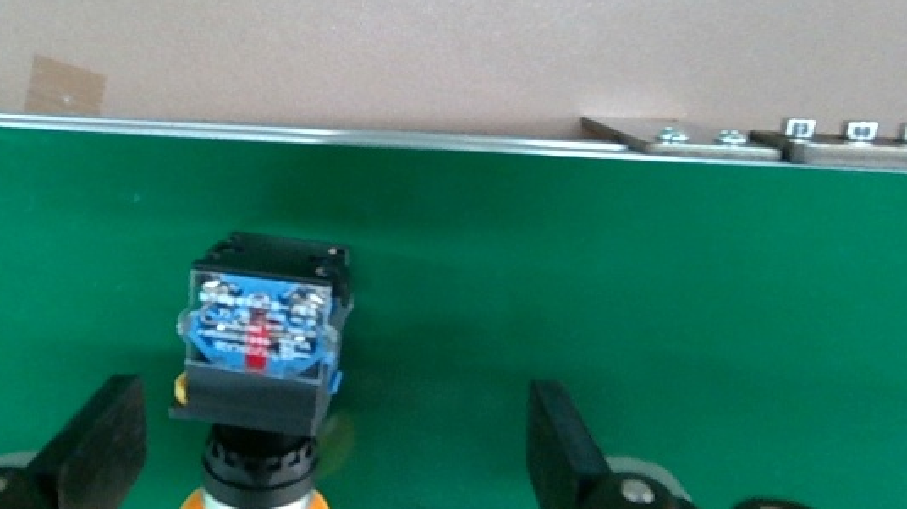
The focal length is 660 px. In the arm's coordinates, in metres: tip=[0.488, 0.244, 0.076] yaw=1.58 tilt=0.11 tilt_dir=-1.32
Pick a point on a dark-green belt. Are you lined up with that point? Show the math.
Dark-green belt: at (652, 291)
Going straight down, the gripper lands at: (342, 393)
Gap right in the image ≈ 0.079 m
Gap up in the image ≈ 0.023 m
Image right, in the arm's axes = (cos(yaw), sin(yaw)) = (cos(1.58), sin(1.58)) = (-0.009, 1.000)
Image up, in the arm's axes = (-sin(yaw), cos(yaw)) = (-1.000, -0.009)
Move = gap right · image right + gap up · image up = 0.079 · (-0.009, 1.000) + 0.023 · (-1.000, -0.009) = (-0.024, 0.079) m
Goal = tip + move = (0.488, 0.244) + (-0.024, 0.079) = (0.464, 0.323) m
Distance to move = √((-0.024)² + 0.079²) = 0.083 m
Lined up (within 0.02 m)? 0.083 ≥ 0.02, so no
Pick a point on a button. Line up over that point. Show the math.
Button: at (259, 367)
Going straight down, the gripper lands at: (342, 393)
Gap right in the image ≈ -0.015 m
Gap up in the image ≈ 0.016 m
Image right, in the arm's axes = (cos(yaw), sin(yaw)) = (cos(1.58), sin(1.58)) = (-0.009, 1.000)
Image up, in the arm's axes = (-sin(yaw), cos(yaw)) = (-1.000, -0.009)
Move = gap right · image right + gap up · image up = -0.015 · (-0.009, 1.000) + 0.016 · (-1.000, -0.009) = (-0.016, -0.015) m
Goal = tip + move = (0.488, 0.244) + (-0.016, -0.015) = (0.472, 0.229) m
Distance to move = √((-0.016)² + (-0.015)²) = 0.022 m
Lined up before the move (within 0.02 m)? 0.022 ≥ 0.02, so no
